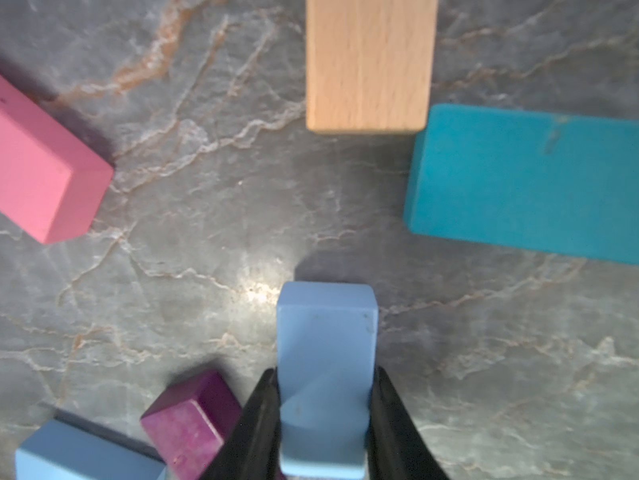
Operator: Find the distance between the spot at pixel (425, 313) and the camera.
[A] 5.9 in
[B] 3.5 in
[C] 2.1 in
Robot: [B] 3.5 in
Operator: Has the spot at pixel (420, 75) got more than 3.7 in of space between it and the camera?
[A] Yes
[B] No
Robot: [B] No
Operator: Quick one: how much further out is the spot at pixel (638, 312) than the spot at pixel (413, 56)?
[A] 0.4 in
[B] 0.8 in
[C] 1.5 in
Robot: [B] 0.8 in
